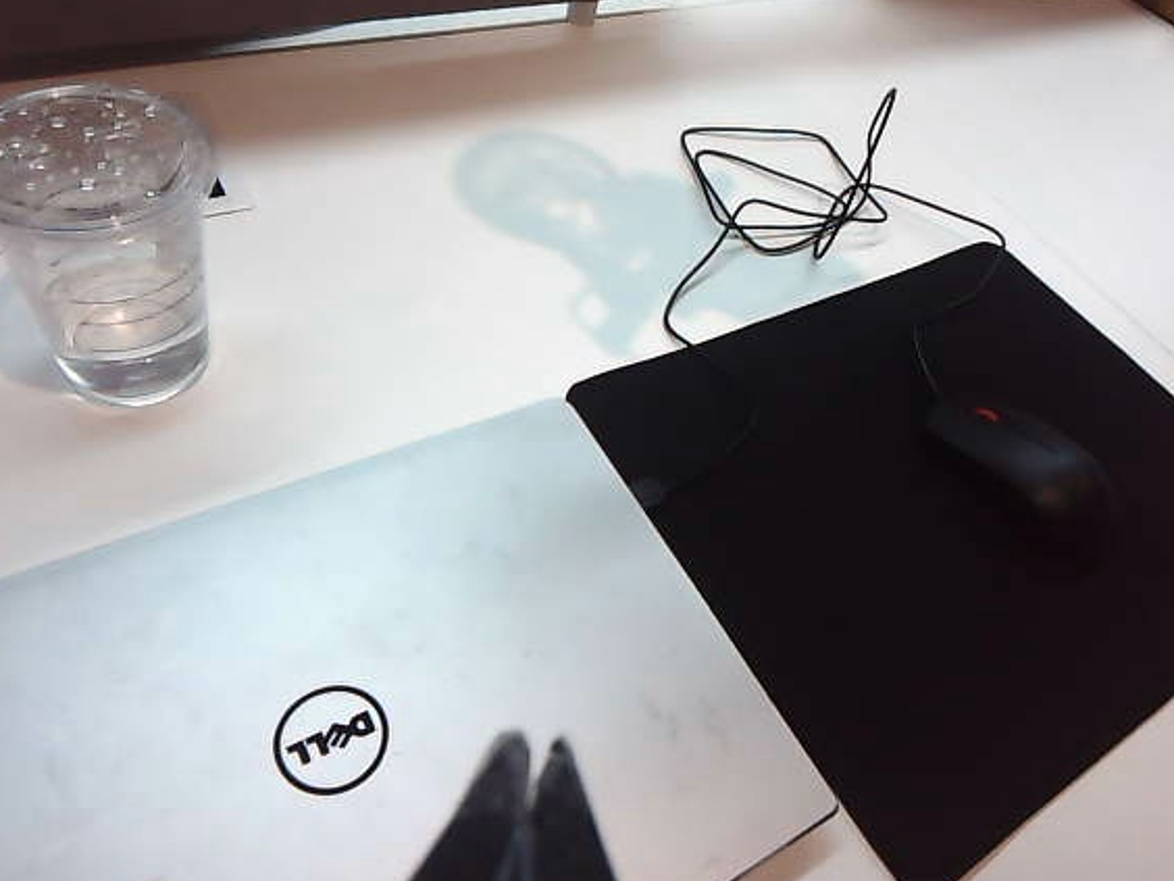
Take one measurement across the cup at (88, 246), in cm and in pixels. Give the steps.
True span ≈ 9.2 cm
Endpoints: (20, 289), (214, 170)
Span in pixels = √((214 - 20)² + (289 - 170)²) = 228 px
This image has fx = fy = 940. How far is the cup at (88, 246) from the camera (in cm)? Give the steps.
Distance from the camera = focal length × true span / span in pixels = 940 × 9.2 / 228 = 37.9 cm
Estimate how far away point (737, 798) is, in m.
0.368
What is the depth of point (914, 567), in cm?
47.3
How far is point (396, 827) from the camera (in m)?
0.337
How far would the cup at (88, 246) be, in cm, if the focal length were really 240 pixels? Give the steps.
Distance from the camera = focal length × true span / span in pixels = 240 × 9.2 / 228 = 9.7 cm
